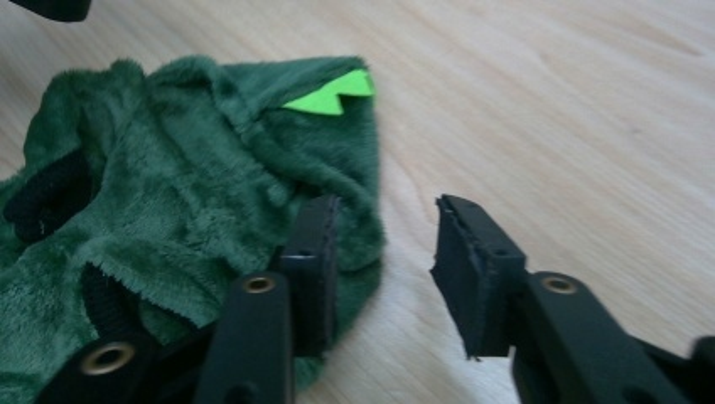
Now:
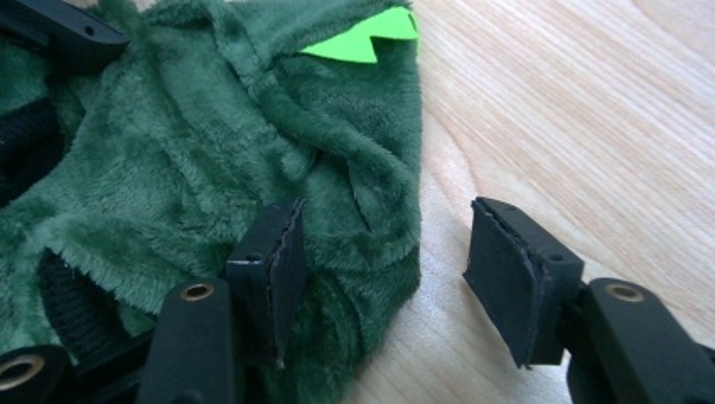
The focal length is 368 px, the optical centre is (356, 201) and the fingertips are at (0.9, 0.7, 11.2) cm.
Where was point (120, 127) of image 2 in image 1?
[138, 170]
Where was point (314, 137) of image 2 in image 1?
[295, 171]
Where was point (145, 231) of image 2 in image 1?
[160, 249]
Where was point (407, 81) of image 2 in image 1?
[366, 127]
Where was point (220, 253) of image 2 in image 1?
[216, 266]
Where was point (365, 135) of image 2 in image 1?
[334, 168]
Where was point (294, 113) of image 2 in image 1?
[278, 153]
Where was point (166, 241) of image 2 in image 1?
[175, 257]
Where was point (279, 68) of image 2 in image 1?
[265, 119]
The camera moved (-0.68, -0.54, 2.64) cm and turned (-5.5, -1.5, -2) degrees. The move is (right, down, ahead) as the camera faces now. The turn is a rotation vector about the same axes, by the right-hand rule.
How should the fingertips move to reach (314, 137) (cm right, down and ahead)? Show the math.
Match in image 1: (295, 171)
Lens distortion: small
Without the rotation = (295, 171) rotated by (5.5, 1.5, 2) degrees = (306, 133)
Disparity in x = 306 - 314 = -8 px, too small to triangulate
Estimated depth ≈ 9.8 cm
Right of the camera = (x - centre x) * depth / focal length = (314 - 356) * 9.8 / 368 = -1.1 cm
Down from the camera = (y - centre y) * depth / focal length = (137 - 201) * 9.8 / 368 = -1.7 cm
From the fingertips = (right, down, depth) - fingertips = (-1.1, -1.7, 9.8) - (0.9, 0.7, 11.2) = (-2.0, -2.4, -1.4) cm
Would closing now pinch that exact spot? no
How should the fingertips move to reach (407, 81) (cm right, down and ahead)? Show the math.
Match in image 1: (366, 127)
Lens distortion: small
Without the rotation = (366, 127) rotated by (5.5, 1.5, 2) degrees = (379, 90)
Disparity in x = 379 - 407 = -28 px
Pixels from centre = 379 - 356 = 23 px
Depth = (focal length * move right - pixels from centre * move ahead) / disparity = (368 * (-0.68) - 23 * 2.64) / (-28) = (-250.24 - 60.72) / (-28) = -310.96 / (-28) = 11.1 cm
Right of the camera = (x - centre x) * depth / focal length = (407 - 356) * 11.1 / 368 = 1.5 cm
Down from the camera = (y - centre y) * depth / focal length = (81 - 201) * 11.1 / 368 = -3.6 cm
From the fingertips = (right, down, depth) - fingertips = (1.5, -3.6, 11.1) - (0.9, 0.7, 11.2) = (0.6, -4.3, -0.1) cm
Would closing now pinch that exact spot? no
